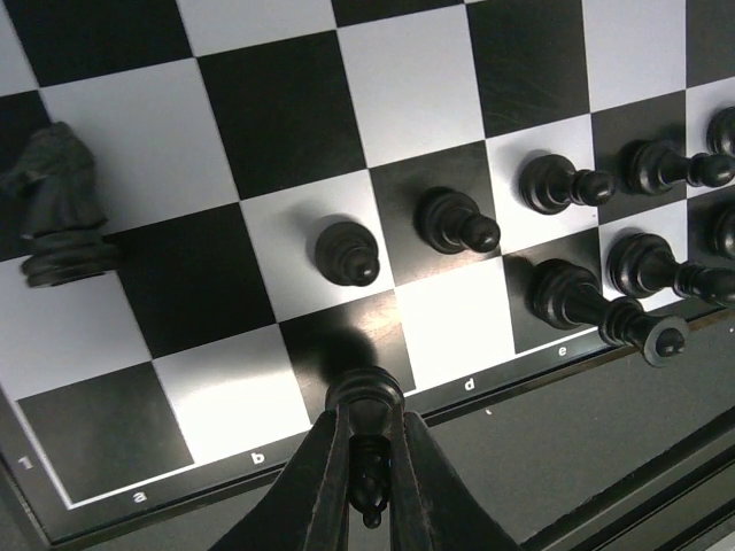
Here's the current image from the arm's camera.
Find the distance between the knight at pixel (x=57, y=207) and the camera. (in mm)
87 millimetres

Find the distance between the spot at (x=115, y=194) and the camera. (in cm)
9.8 centimetres

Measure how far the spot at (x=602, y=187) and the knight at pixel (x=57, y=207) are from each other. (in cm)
11.4 centimetres

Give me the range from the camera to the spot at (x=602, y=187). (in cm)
10.0 centimetres

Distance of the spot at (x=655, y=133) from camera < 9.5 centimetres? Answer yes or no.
no

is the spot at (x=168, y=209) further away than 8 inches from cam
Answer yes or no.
no

